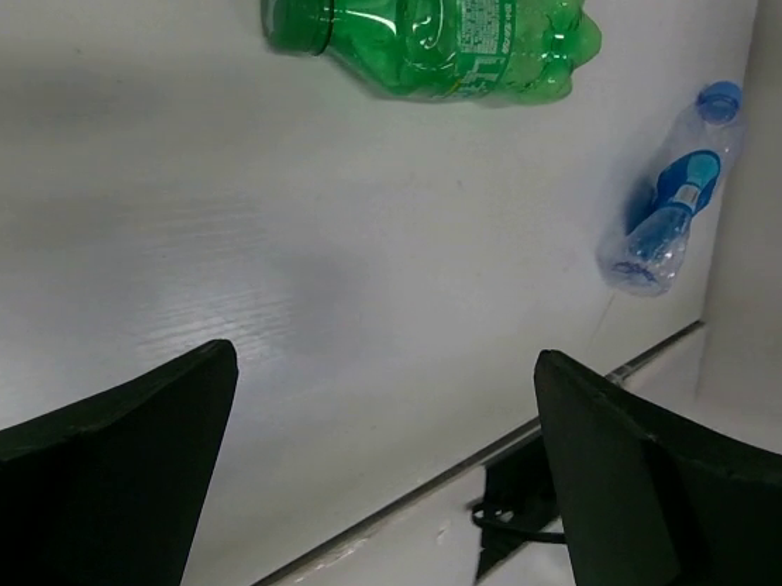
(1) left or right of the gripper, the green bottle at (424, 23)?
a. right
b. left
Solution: a.
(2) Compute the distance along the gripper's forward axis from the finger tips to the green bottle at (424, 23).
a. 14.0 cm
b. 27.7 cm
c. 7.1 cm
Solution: a.
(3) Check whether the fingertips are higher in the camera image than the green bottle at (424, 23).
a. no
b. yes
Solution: a.
